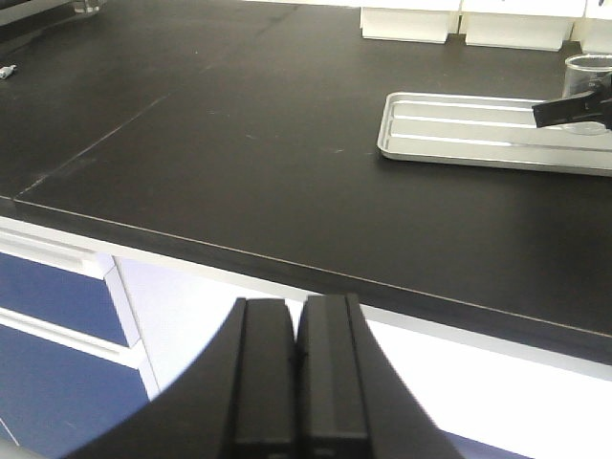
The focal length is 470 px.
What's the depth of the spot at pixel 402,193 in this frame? 39.7 cm.
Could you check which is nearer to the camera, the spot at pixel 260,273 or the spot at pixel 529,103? The spot at pixel 260,273.
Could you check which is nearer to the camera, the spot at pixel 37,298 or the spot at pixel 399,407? The spot at pixel 399,407.
